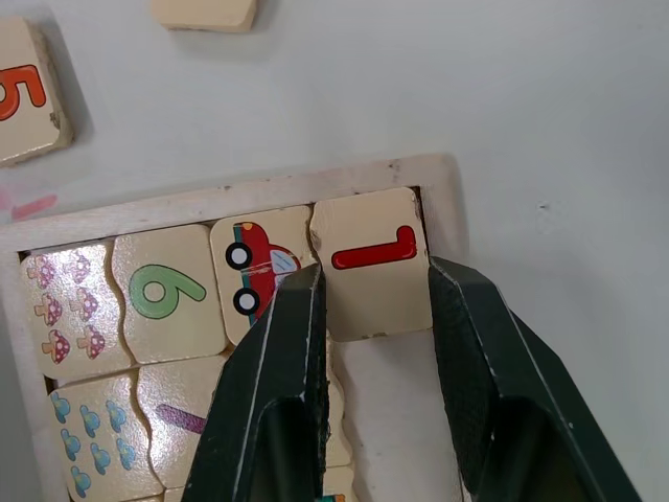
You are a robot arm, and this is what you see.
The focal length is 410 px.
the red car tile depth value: 0.105 m
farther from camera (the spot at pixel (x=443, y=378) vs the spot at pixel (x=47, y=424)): the spot at pixel (x=47, y=424)
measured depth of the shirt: not in the image
